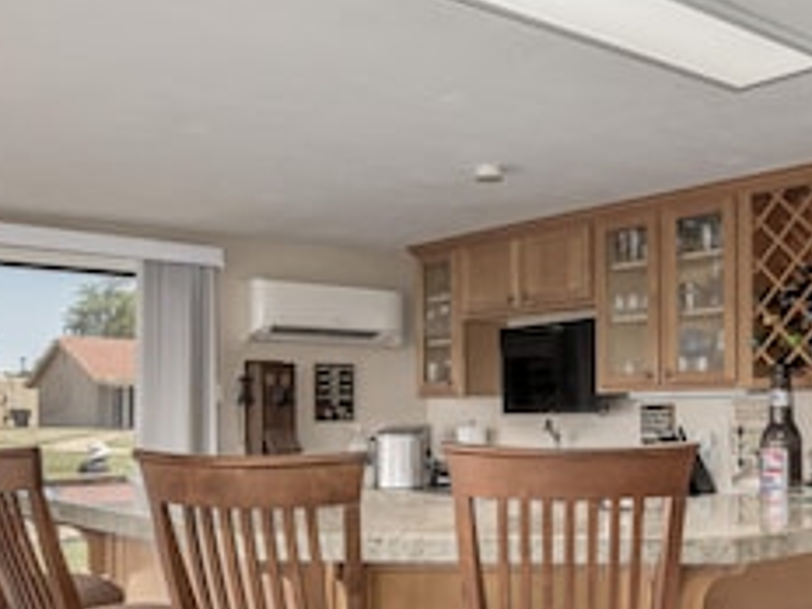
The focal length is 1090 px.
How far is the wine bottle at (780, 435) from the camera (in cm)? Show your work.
Edges: (781, 361), (781, 492)
Actual size ≈ 38.3 cm
Apparent size = 492 - 361 = 131 px
Distance from the camera = focal length × actual size / apparent size = 1090 × 38.3 / 131 = 318.7 cm
